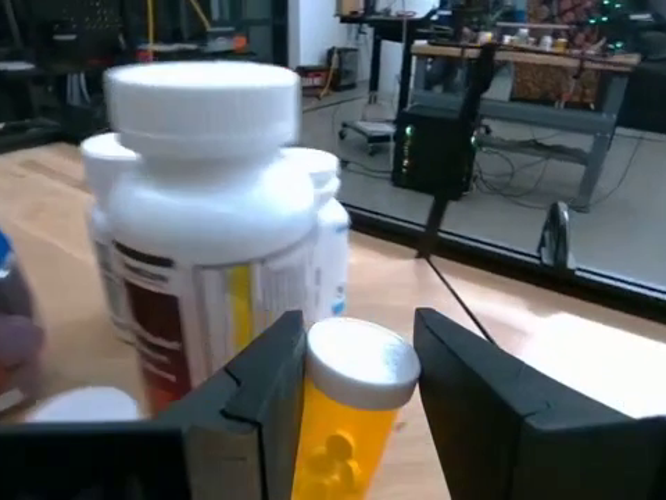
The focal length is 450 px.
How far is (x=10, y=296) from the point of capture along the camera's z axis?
162 mm

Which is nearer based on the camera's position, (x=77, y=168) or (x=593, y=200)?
(x=77, y=168)

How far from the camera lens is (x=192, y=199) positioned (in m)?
0.12

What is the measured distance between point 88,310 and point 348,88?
5.04 meters

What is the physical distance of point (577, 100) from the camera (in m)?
2.95

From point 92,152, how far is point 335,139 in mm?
3669

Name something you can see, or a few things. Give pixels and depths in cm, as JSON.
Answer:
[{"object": "small orange bottle", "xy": [342, 415], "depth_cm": 9.2}]

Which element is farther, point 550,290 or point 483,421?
point 550,290

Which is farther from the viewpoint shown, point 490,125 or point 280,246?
point 490,125

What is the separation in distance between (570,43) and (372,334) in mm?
3281

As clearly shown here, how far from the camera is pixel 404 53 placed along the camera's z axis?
2.97 metres

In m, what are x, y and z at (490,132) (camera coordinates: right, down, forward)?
(1.083, -0.809, 3.122)

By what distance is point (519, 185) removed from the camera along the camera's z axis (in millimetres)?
2865

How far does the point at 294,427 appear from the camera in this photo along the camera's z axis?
8.4cm

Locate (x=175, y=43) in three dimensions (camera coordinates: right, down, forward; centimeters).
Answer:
(-90.6, -118.2, 254.2)

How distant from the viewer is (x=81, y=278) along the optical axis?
0.35m

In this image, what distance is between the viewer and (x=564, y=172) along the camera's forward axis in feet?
10.03

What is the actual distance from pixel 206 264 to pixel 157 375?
0.157 ft
